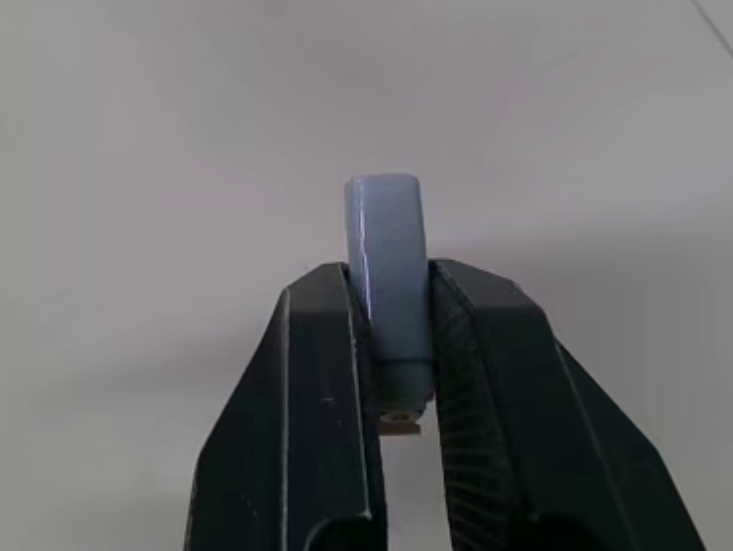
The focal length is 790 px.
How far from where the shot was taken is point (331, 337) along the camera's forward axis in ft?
0.248

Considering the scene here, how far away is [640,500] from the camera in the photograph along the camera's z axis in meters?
0.065

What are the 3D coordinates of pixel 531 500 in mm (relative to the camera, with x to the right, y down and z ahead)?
(12, 17, 62)

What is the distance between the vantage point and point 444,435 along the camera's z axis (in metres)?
0.088

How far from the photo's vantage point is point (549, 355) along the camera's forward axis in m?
0.074

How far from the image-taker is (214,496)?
63mm

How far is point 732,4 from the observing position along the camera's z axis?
0.277 m

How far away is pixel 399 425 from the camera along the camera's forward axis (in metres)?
0.096

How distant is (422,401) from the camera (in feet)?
0.298

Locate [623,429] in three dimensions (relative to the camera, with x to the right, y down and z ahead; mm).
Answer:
(21, 13, 69)

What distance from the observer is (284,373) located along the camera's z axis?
0.237 ft
